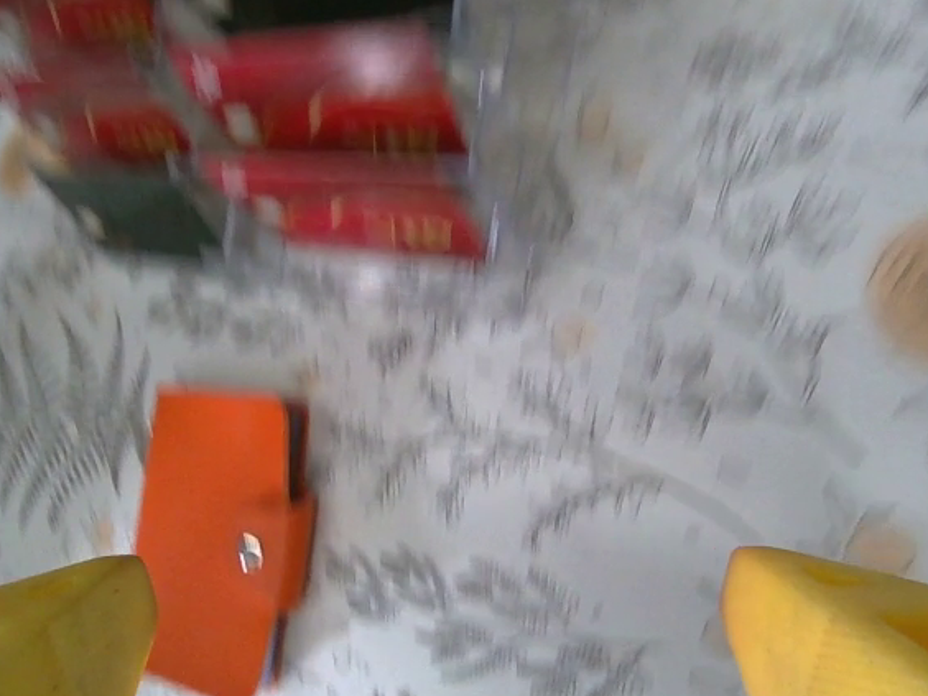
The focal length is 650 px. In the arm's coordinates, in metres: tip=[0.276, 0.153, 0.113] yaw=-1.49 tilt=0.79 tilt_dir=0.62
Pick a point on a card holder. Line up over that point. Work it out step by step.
Card holder: pixel (226, 520)
Spot straight below the gripper: (599, 530)
Error right in the picture ≈ -0.124 m
Error up in the picture ≈ 0.002 m
Picture right, in the arm's axes = (cos(yaw), sin(yaw)) = (cos(-1.49), sin(-1.49)) = (0.081, -0.997)
Picture up, in the arm's axes = (-sin(yaw), cos(yaw)) = (0.997, 0.081)
Move = error right × picture right + error up × picture up = -0.124 × (0.081, -0.997) + 0.002 × (0.997, 0.081) = (-0.008, 0.124) m
Target = tip + move = (0.276, 0.153) + (-0.008, 0.124) = (0.268, 0.277) m
Distance to move = √((-0.008)² + 0.124²) = 0.124 m
Lined up already (within 0.02 m)? 0.124 ≥ 0.02, so no
